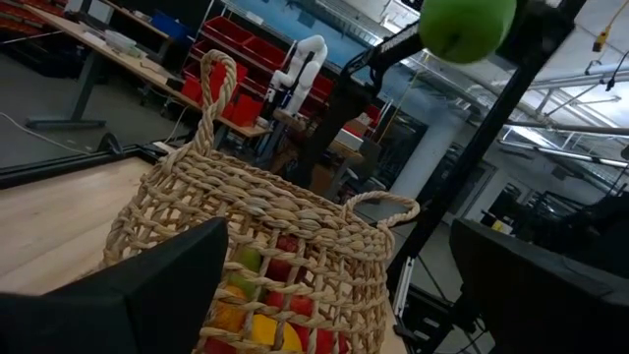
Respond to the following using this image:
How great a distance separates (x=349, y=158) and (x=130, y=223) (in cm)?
239.8

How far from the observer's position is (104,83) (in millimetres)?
3940

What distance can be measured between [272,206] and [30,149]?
8.970ft

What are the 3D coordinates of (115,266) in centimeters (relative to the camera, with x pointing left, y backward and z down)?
(4.4, -6.8, 1.9)

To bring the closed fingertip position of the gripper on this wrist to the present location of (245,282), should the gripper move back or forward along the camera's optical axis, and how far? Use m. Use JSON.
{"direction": "forward", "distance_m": 0.124}

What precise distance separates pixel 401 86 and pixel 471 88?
1111mm

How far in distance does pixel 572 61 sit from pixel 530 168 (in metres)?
1.640

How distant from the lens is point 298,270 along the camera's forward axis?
248 mm

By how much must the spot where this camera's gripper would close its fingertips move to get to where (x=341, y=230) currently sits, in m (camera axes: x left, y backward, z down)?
(-0.012, -0.179, 0.027)

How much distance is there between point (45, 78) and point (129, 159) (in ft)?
12.373

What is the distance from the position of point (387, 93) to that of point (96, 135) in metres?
4.027

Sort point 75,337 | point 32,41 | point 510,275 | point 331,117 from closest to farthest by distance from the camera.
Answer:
point 75,337 → point 510,275 → point 331,117 → point 32,41

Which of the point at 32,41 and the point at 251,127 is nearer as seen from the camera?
the point at 251,127

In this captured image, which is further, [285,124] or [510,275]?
[285,124]

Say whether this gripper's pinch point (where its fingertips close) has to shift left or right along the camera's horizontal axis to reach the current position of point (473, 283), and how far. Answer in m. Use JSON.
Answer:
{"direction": "right", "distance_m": 0.037}

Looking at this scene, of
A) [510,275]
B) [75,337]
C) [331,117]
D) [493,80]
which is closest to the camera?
[75,337]

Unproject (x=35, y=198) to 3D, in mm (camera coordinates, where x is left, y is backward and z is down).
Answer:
(431, -483, 28)

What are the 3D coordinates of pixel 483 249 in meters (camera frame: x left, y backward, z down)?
(-0.047, -0.090, 0.020)

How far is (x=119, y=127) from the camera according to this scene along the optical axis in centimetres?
314.7

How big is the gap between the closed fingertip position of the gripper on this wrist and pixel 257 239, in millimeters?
148

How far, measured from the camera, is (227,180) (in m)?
0.266

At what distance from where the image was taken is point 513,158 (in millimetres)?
4950

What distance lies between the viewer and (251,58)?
4.153 m

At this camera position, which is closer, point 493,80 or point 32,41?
point 32,41

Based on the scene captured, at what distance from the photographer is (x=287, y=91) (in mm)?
2648

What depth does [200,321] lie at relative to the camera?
0.086m

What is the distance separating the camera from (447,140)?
5.075 metres
